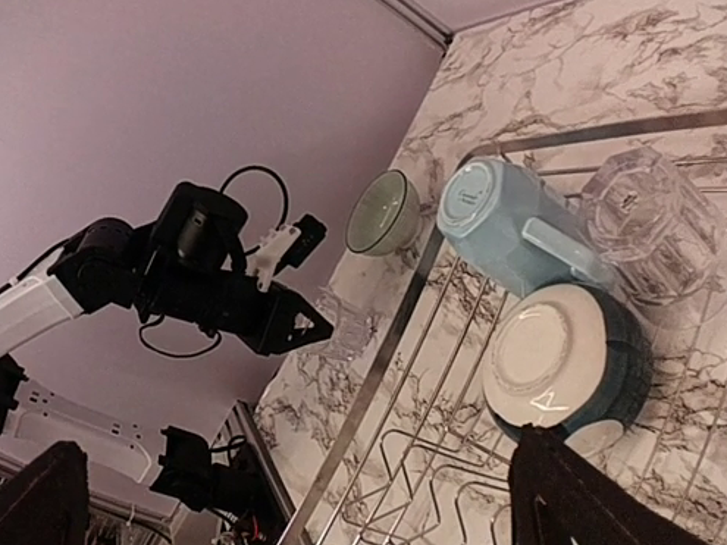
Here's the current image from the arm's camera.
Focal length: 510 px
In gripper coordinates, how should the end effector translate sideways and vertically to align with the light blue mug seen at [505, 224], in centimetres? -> 13.3 centimetres right; 4.5 centimetres down.
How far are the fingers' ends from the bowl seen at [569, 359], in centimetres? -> 21.3 centimetres.
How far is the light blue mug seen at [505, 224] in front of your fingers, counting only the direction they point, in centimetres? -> 20.0 centimetres.
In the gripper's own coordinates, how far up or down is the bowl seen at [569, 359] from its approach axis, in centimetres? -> 8.8 centimetres down.
